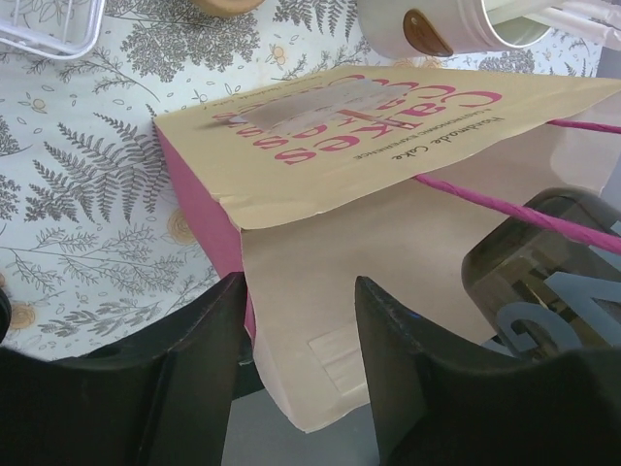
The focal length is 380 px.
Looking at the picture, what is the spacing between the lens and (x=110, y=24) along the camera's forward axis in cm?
30.4

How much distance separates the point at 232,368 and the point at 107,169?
0.285 metres

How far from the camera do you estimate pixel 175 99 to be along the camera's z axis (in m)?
0.343

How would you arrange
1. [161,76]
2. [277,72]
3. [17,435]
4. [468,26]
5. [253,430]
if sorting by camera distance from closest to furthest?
[17,435]
[468,26]
[161,76]
[277,72]
[253,430]

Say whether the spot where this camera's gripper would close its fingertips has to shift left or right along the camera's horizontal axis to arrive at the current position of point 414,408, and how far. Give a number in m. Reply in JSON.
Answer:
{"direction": "right", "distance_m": 0.022}

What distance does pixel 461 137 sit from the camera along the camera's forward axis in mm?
177

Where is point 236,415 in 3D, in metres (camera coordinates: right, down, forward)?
(-0.089, 0.237, 0.503)

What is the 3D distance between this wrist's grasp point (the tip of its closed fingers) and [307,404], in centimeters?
7.5

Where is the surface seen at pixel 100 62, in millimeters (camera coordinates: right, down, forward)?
(-167, -143, 310)

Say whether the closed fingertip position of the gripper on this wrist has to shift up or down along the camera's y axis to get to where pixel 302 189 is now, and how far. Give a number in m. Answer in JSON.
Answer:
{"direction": "up", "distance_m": 0.037}

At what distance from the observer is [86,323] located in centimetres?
37.8

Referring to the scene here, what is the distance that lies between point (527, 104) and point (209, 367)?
0.662ft

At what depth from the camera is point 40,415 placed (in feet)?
0.128

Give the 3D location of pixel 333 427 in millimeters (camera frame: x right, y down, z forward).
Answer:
(48, 302, 598)

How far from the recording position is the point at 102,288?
373 mm

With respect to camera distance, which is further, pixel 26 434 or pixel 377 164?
pixel 377 164

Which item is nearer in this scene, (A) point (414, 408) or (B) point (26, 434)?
(B) point (26, 434)

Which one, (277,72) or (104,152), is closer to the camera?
(104,152)

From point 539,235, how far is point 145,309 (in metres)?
0.367

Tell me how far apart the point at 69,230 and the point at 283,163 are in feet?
0.845

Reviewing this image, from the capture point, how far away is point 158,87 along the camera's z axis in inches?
13.16

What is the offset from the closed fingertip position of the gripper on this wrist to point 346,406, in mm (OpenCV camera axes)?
(23, 67, 40)

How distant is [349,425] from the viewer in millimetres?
616

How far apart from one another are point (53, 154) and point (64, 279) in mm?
116

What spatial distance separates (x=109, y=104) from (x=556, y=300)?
13.65 inches

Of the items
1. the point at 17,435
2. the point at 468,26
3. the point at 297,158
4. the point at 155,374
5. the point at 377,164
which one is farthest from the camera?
the point at 468,26

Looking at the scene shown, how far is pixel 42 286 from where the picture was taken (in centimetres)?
34.9
